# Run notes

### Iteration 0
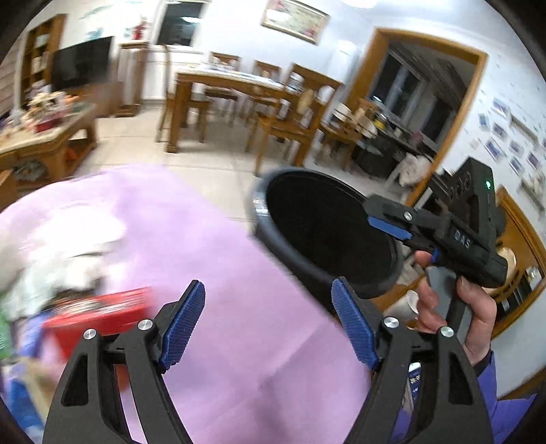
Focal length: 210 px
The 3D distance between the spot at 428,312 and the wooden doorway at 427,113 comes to 555.3 cm.
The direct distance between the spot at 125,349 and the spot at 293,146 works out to 261.6 cm.

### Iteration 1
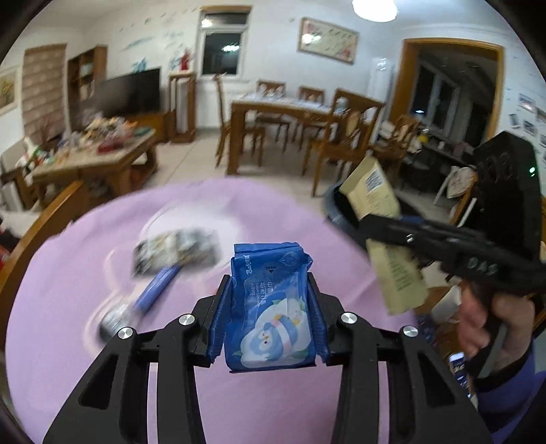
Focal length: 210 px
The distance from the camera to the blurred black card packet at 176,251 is 25.6 cm.
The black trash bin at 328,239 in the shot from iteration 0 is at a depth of 46.1 cm.
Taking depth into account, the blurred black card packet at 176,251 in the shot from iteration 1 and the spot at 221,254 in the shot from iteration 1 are 6.2 cm apart.
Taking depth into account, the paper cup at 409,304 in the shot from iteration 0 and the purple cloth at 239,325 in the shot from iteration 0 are 54.1 cm apart.
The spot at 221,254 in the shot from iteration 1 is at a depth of 27.9 cm.
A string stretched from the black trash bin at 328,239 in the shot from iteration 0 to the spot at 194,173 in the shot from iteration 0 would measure 141.3 cm.
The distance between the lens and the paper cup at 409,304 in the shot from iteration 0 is 47.1 cm.
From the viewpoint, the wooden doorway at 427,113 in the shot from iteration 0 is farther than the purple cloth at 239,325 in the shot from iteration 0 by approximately 318.5 cm.
